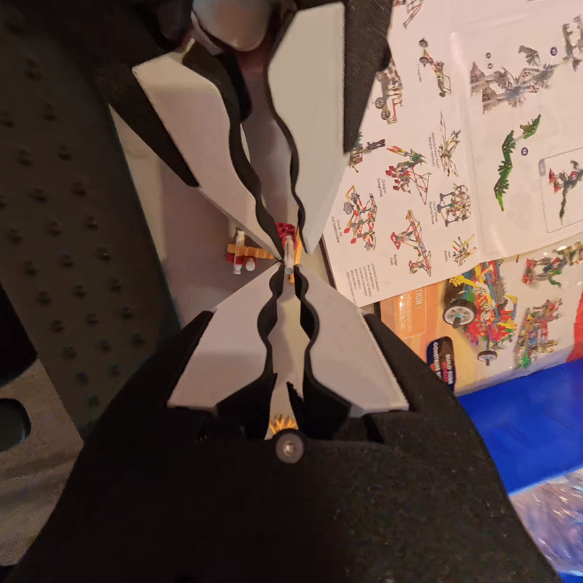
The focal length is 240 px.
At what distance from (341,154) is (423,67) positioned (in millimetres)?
160

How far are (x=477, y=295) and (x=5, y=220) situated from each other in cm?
38.5

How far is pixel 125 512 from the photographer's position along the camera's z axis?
0.139ft

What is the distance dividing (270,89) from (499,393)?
35.5 centimetres

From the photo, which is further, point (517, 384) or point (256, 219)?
point (517, 384)

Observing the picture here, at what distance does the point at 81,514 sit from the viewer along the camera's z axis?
45mm

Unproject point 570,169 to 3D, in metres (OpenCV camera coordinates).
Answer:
(0.252, -0.110, 0.221)

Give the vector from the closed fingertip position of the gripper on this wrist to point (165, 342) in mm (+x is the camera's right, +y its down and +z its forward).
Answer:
(-101, 55, 43)

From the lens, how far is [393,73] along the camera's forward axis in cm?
17.8

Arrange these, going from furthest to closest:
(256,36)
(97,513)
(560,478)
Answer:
(560,478)
(256,36)
(97,513)

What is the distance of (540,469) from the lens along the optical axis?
18.7 centimetres

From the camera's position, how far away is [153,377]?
0.229 feet

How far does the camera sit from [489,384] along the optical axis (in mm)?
285

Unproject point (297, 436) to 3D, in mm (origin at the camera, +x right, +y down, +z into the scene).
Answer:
(1, 33, 56)

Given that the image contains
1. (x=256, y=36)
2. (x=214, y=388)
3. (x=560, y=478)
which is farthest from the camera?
(x=560, y=478)

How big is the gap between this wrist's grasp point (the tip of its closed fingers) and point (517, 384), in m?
0.31

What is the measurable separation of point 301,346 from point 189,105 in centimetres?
19.5

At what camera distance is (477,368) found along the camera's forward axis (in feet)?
0.86

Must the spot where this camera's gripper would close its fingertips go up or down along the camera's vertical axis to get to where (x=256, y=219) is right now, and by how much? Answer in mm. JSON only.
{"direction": "up", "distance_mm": 20}

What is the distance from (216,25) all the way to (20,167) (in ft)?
0.51

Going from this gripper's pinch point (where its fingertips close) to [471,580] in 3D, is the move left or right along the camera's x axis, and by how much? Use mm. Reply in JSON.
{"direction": "right", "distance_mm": 26}

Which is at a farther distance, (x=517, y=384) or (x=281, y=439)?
(x=517, y=384)

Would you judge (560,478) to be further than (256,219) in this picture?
Yes

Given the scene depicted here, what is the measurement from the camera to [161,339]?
193 mm

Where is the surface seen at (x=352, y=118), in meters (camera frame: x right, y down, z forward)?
(0.022, -0.062, 0.088)

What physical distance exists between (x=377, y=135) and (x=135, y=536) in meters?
0.23

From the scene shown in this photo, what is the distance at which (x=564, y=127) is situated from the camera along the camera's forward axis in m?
0.21
